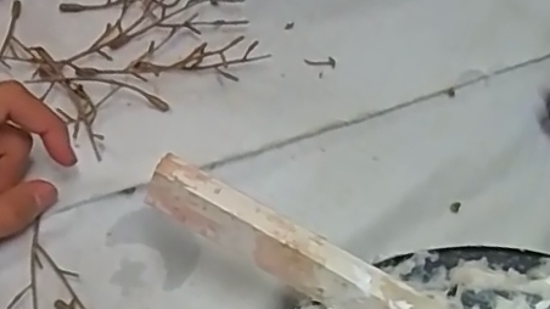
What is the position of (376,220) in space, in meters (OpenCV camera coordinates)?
(0.056, 0.036, 0.370)

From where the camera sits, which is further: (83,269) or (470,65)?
(470,65)

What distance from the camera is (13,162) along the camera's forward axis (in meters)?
0.362

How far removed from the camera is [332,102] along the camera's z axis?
15.74 inches

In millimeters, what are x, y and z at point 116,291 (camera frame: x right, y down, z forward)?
(-82, 71, 352)

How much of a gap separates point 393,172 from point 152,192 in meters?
0.146

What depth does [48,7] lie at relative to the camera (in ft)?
1.459

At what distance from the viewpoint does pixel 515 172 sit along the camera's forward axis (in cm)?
38.0

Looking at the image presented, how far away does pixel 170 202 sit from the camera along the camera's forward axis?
0.978ft

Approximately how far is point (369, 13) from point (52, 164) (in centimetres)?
21.1

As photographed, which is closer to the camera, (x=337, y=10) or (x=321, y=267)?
(x=321, y=267)

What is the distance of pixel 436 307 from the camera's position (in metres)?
0.277

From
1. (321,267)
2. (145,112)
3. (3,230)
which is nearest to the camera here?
(321,267)

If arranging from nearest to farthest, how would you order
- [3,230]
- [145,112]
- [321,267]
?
[321,267], [3,230], [145,112]

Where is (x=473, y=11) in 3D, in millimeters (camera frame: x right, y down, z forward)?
(124, -89, 422)

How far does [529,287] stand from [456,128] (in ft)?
0.384

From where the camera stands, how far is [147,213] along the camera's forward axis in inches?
14.68

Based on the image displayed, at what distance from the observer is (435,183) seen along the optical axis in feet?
1.229

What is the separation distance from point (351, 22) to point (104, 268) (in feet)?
0.683

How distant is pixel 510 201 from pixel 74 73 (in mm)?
259

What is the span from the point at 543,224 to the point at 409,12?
6.09 inches

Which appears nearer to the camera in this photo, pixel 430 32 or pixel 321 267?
pixel 321 267

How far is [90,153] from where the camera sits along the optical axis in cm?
38.5
